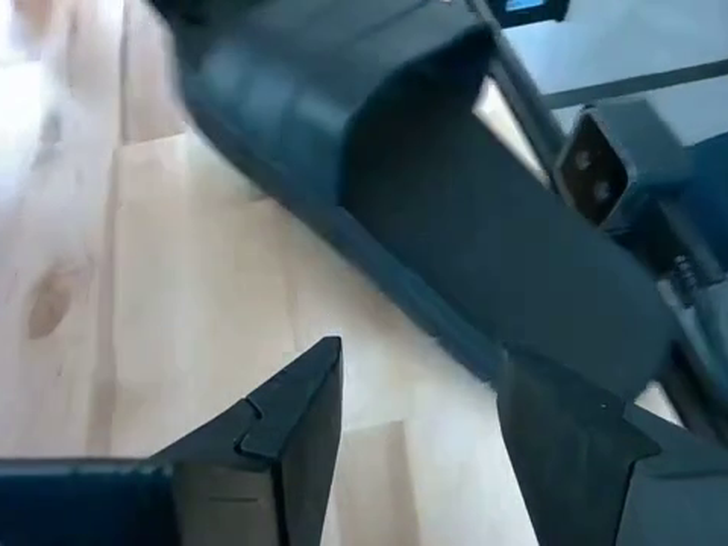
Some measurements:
Q: Is the point at (x=114, y=373) more remote from the camera than the point at (x=686, y=120)?
Options: No | Yes
A: No
Q: From this vantage point, how far off is the point at (x=655, y=443)?
Options: 1.5 inches | 2.4 inches
A: 2.4 inches
Q: Would the point at (x=451, y=417) be farther from the viewpoint than the point at (x=611, y=478)?
Options: Yes | No
A: Yes
Q: How far does the point at (x=554, y=393) lie from the point of view of this shot?
Options: 3.0 inches | 0.7 inches | 0.3 inches | 1.4 inches
A: 3.0 inches
Q: Give me the direct distance from the point at (x=655, y=443) to the point at (x=554, y=393).
A: 0.7 inches.
Q: dist the point at (x=114, y=373) to the point at (x=611, y=478)?
Options: 8.1 inches | 2.0 inches | 4.0 inches
A: 8.1 inches
Q: What's the distance to the point at (x=630, y=419) from the camera position?
Options: 1.3 inches | 2.7 inches
A: 2.7 inches
